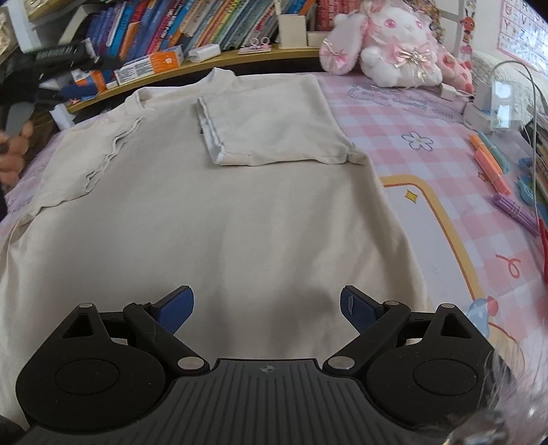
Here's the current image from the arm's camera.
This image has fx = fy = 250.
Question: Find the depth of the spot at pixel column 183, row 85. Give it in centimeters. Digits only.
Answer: 44.7

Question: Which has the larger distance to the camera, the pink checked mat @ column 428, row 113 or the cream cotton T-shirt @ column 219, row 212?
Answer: pink checked mat

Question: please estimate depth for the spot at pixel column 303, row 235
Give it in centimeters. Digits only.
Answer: 19.5

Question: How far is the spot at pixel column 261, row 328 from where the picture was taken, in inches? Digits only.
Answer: 6.1

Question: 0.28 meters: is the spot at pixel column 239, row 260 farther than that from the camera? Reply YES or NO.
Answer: NO

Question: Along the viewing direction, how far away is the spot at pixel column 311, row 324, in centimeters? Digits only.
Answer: 15.4

